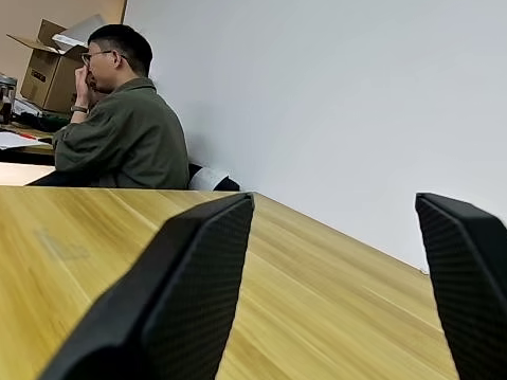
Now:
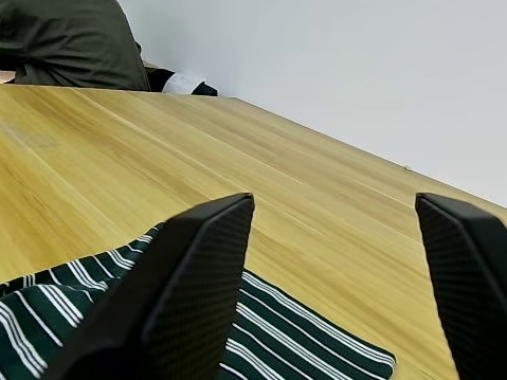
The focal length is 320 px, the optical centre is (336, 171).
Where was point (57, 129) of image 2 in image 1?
[89, 238]
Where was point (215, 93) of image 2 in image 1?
[237, 188]
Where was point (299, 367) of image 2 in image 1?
out of view
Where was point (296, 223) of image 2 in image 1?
[311, 351]
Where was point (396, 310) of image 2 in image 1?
out of view
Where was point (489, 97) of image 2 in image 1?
[502, 207]
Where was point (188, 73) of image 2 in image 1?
[215, 167]
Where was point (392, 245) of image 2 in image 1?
[411, 379]
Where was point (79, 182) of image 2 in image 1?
hidden
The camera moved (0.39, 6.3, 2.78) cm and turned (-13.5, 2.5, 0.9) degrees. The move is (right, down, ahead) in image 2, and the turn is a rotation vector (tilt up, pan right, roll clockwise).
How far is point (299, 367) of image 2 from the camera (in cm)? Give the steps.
Match in image 1: out of view, so can't triangulate
Depth: about 25.3 cm
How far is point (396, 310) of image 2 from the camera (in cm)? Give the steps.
Match in image 1: out of view, so can't triangulate
Depth: about 34.2 cm
